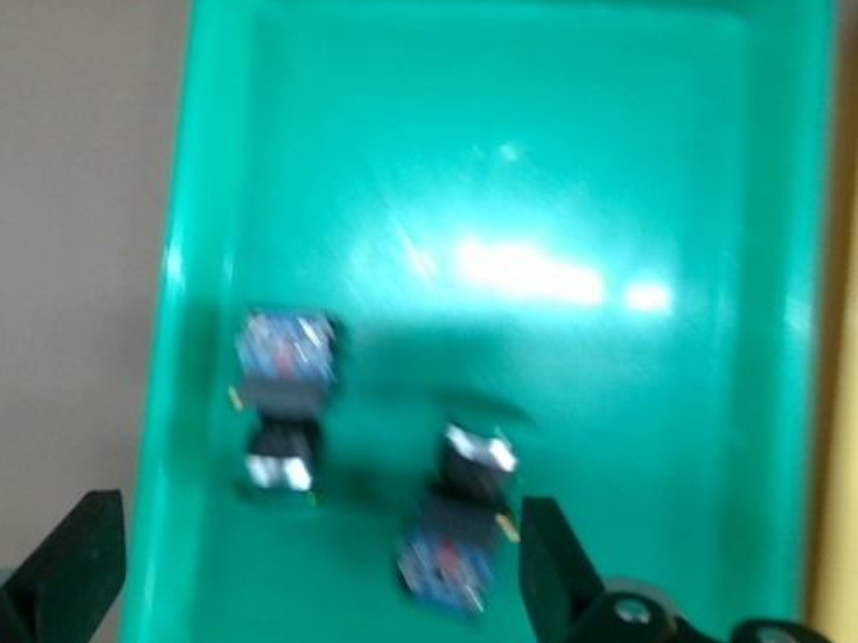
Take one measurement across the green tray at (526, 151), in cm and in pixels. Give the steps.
Physical span ≈ 25.0 cm
Opposite edges: (160, 294), (815, 327)
Span in pixels = √((815 − 160)² + (327 − 294)²) = 656 px
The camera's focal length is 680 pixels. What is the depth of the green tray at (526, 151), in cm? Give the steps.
Depth = focal length × physical span / span in pixels = 680 × 25.0 / 656 = 25.9 cm
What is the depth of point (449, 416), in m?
0.282
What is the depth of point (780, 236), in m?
0.256
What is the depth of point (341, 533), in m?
0.284
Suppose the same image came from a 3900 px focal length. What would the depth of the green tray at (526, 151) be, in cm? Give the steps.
Depth = focal length × physical span / span in pixels = 3900 × 25.0 / 656 = 148.6 cm
